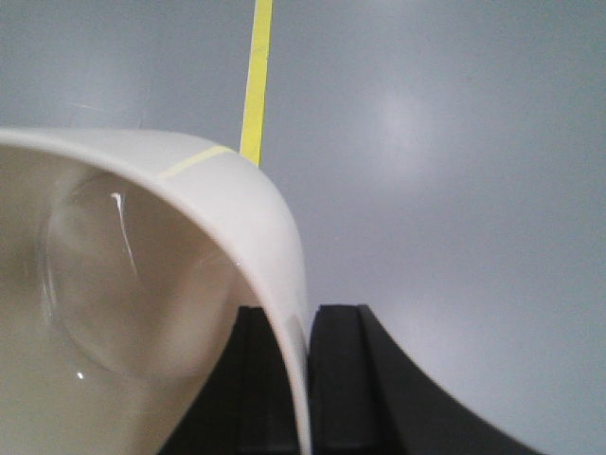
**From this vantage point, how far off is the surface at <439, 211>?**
121.5cm

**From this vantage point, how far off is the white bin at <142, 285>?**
18.0cm

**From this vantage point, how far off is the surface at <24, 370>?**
17.1cm

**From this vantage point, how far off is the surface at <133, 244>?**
17.5cm

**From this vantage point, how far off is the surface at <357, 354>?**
9.5cm

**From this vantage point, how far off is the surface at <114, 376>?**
18.2cm

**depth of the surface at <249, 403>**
8.1cm

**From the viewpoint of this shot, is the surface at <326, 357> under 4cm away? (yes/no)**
no

